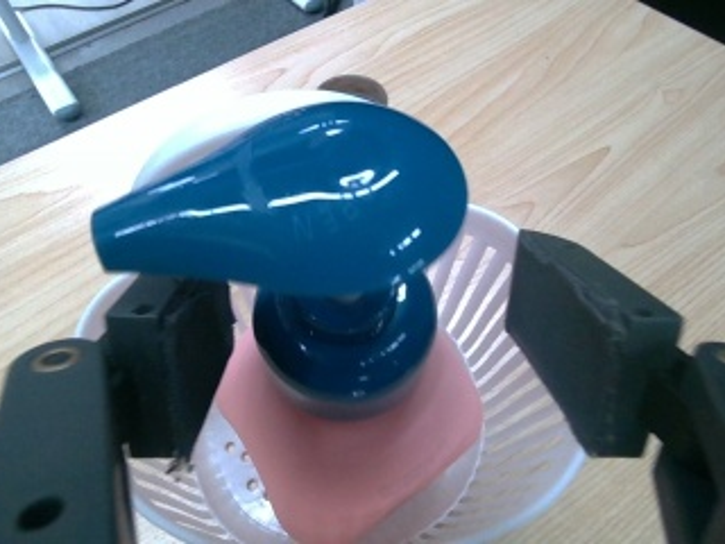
Q: I want the one farther from the camera, the white slotted basket at (529, 452) or the spot at pixel (69, 279).
A: spot at pixel (69, 279)
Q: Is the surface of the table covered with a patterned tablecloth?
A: No, the wood-grain surface of the table is uncovered.
Q: Which of the two, the spot at pixel (499, 252) or the pink bottle at (359, 452), is further from the camera?
A: spot at pixel (499, 252)
Q: Range to the spot at pixel (669, 87) (cm)? Number only.
A: 33.8
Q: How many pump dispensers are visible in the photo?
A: There is one pump dispenser.
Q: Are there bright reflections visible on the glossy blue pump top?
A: Yes, bright reflections.
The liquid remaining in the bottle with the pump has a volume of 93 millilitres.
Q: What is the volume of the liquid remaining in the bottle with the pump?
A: 93 millilitres.
